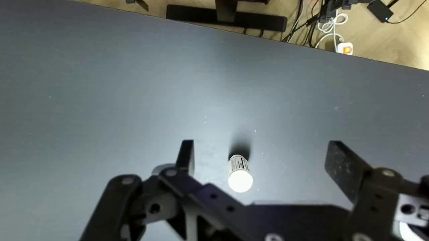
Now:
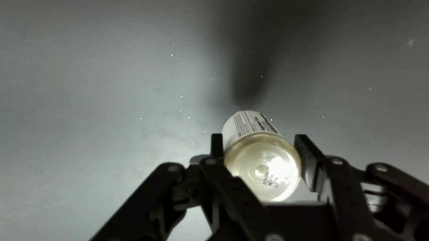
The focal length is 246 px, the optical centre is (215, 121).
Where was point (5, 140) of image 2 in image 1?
[117, 172]
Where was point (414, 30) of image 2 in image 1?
[336, 101]
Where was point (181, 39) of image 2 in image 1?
[210, 114]
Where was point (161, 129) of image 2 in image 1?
[201, 161]
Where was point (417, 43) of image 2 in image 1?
[339, 107]
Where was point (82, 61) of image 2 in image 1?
[158, 129]
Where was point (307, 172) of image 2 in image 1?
on the gripper
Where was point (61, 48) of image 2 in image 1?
[147, 123]
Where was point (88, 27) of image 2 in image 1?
[161, 111]
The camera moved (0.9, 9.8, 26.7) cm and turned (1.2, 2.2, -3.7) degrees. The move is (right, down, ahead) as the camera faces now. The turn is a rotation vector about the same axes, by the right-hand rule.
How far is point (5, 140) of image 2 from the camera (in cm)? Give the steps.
Match in image 1: (117, 172)
Lens distortion: small
With the camera's turn undone = (117, 172) rotated by (-1.2, -2.2, 3.7) degrees = (102, 171)
Parallax in x = 102 - 5 = 97 px
Pixels from centre = 102 - 215 = -113 px
Depth = (focal length * move right - pixels from centre * move ahead) / parallax = (246 * 0.9 - (-113) * 26.7) / 97 = (221.4 - (-3017.1)) / 97 = 3238.5 / 97 = 33.4 cm
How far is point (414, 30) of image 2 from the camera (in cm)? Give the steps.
Match in image 1: (336, 101)
Lens distortion: small
With the camera's turn undone = (336, 101) rotated by (-1.2, -2.2, 3.7) degrees = (325, 114)
Parallax in x = 325 - 414 = -89 px
Pixels from centre = 325 - 215 = 110 px
Depth = (focal length * move right - pixels from centre * move ahead) / parallax = (246 * 0.9 - 110 * 26.7) / (-89) = (221.4 - 2937) / (-89) = -2715.6 / (-89) = 30.5 cm
